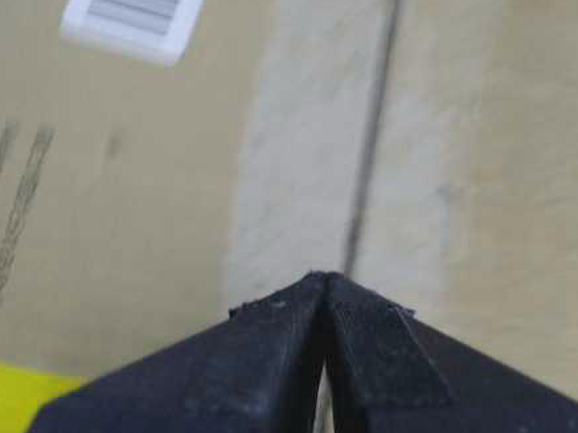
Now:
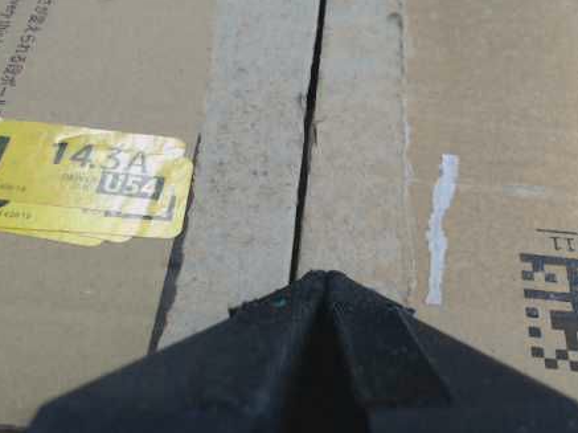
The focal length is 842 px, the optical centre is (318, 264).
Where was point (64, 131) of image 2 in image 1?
out of view
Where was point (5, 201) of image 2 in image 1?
out of view
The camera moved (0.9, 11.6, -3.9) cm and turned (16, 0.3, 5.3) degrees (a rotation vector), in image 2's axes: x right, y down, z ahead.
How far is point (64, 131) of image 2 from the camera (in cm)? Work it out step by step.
Same point in image 1: out of view, so can't triangulate
Depth ≈ 19.6 cm
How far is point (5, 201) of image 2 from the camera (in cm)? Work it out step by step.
Same point in image 1: out of view, so can't triangulate
Depth ≈ 18.6 cm
